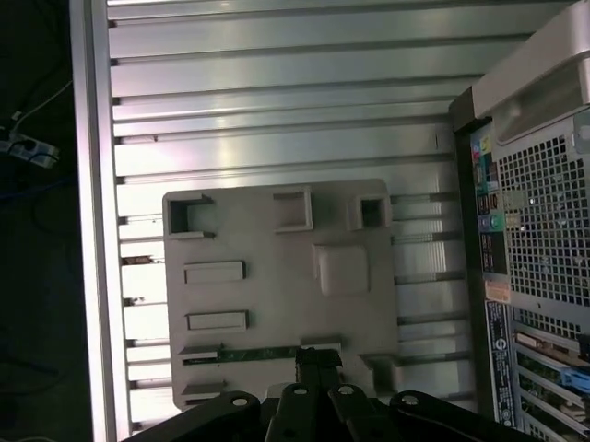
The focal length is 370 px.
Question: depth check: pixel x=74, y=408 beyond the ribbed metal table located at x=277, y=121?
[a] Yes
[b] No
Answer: a

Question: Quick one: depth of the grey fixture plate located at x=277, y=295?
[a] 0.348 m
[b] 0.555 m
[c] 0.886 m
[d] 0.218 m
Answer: a

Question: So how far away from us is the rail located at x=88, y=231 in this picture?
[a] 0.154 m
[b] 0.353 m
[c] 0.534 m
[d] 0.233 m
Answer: b

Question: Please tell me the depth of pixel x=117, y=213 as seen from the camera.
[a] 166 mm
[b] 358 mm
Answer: b

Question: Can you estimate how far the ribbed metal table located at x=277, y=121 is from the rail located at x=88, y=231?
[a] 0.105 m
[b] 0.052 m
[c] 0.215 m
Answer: c

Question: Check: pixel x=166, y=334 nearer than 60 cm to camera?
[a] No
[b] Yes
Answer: b

